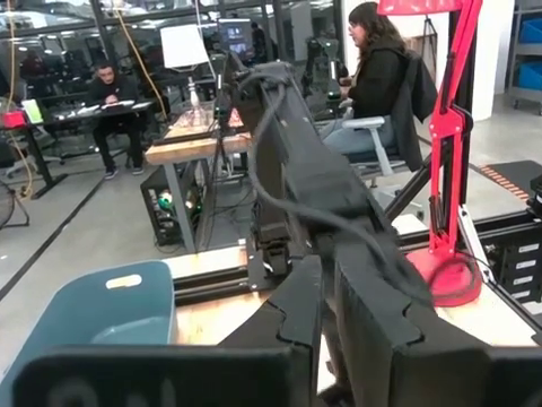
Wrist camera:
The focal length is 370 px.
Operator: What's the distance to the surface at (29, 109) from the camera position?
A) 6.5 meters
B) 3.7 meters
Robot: B
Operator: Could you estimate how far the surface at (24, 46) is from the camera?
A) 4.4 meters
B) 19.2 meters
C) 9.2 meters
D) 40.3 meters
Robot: A
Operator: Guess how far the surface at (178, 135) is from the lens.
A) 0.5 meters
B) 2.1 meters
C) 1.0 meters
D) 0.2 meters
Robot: B
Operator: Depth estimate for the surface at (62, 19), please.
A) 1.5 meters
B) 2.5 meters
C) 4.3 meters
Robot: C
